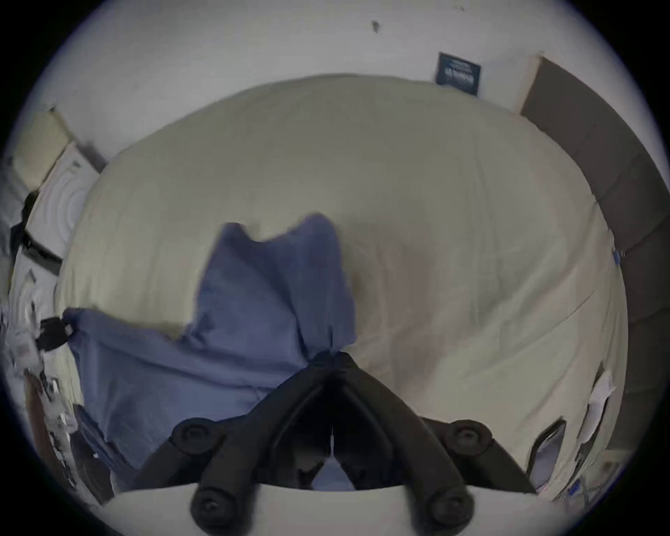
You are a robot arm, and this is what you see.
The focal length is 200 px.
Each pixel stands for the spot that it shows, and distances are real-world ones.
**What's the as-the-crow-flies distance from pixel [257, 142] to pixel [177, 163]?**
In the real scene, pixel [257, 142] and pixel [177, 163] are separated by 20 cm, point to point.

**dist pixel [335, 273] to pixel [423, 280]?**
Pixel [335, 273] and pixel [423, 280] are 8 cm apart.

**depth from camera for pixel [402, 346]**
From where the picture was taken, pixel [402, 346] is about 15 cm away.

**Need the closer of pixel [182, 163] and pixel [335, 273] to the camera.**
Checking pixel [182, 163] against pixel [335, 273], the one with less depth is pixel [335, 273].

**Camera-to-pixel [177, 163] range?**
Pixel [177, 163] has a depth from the camera of 29 cm.

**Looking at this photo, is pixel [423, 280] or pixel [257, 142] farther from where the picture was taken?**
Comparing pixel [257, 142] and pixel [423, 280], the more distant object is pixel [257, 142].

